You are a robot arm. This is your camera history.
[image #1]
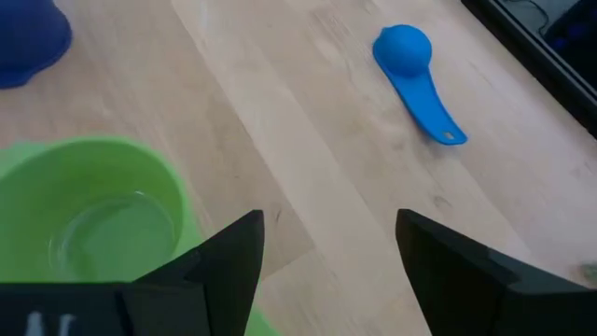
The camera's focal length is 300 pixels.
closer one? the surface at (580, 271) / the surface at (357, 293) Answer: The surface at (357, 293)
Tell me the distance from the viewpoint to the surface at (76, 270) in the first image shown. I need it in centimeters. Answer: 15.0 cm
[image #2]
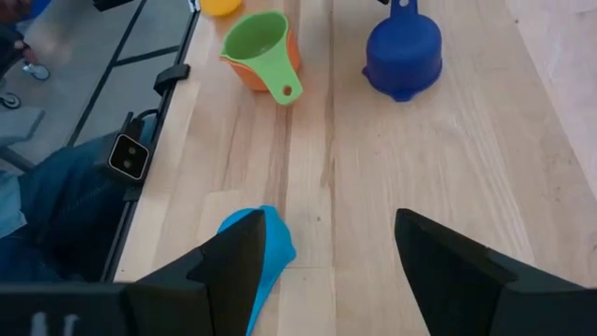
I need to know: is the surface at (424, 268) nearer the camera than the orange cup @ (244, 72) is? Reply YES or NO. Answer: YES
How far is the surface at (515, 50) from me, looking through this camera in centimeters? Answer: 28.1 cm
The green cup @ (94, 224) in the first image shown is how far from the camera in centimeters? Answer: 16.1 cm
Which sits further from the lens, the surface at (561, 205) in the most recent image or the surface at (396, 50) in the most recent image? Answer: The surface at (396, 50) in the most recent image
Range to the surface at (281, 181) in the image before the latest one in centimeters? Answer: 19.7 cm
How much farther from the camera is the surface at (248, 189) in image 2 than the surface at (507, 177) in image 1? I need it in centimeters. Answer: 6.4 cm
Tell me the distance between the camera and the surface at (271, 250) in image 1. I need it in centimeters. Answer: 17.7 cm
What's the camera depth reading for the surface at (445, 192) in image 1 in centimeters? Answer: 22.3 cm
